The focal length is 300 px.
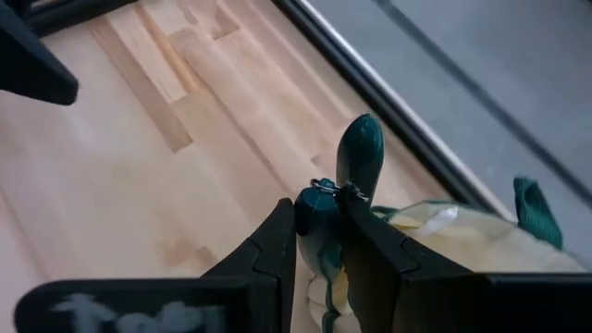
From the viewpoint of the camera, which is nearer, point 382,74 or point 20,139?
point 20,139

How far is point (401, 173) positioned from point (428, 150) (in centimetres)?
3.8

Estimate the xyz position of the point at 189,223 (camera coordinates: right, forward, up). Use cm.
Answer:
(-9.8, 27.9, -5.4)

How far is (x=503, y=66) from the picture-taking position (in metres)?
1.544

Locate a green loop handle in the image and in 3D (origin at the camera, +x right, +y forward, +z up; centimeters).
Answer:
(359, 159), at (2.3, 10.9, 0.2)

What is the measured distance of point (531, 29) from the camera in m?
1.668

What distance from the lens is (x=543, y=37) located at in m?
1.651

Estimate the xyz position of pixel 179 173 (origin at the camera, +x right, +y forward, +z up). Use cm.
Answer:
(-11.3, 29.6, -0.8)

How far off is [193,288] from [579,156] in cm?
188.6

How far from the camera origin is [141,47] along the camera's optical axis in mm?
343

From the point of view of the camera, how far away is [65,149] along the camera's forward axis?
291 mm

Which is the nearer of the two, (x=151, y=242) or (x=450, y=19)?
(x=151, y=242)

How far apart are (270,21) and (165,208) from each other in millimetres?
259

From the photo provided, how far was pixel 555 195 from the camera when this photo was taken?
1.284m

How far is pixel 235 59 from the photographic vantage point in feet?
1.156

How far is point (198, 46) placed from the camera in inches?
13.90

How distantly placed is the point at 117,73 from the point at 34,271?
0.678 ft

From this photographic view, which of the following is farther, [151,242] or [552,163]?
[552,163]
